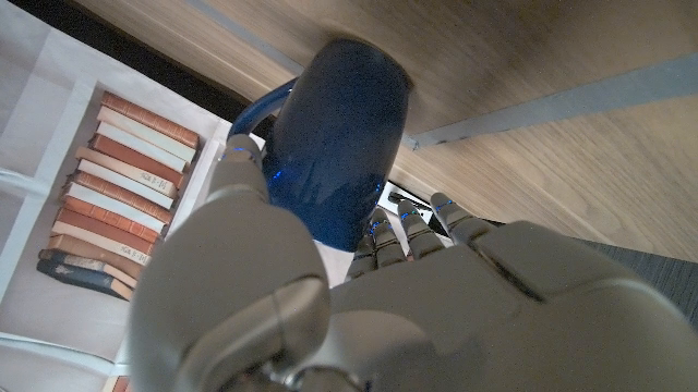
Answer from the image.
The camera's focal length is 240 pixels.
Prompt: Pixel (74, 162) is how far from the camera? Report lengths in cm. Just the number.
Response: 33.6

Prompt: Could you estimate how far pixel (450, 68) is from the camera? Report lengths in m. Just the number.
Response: 0.122

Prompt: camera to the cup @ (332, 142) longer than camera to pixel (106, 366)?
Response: No.

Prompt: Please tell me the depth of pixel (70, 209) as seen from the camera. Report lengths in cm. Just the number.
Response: 34.1

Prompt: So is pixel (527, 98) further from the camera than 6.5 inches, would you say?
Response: No.

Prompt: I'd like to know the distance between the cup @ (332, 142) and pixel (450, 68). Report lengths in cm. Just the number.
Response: 6.9

